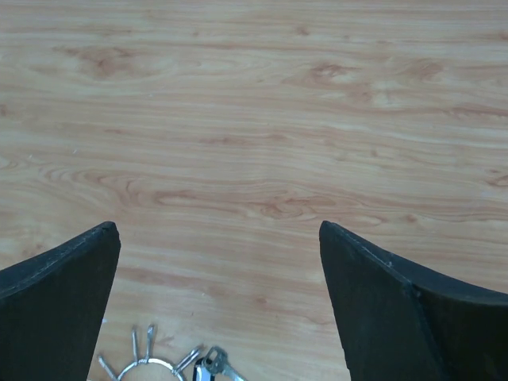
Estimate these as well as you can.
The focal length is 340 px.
1. What left-right shift would put the TCP in line with the silver key @ (217, 364)?
0.3 cm to the right
2. What depth does the camera see the silver key @ (217, 364) at?
about 34.5 cm
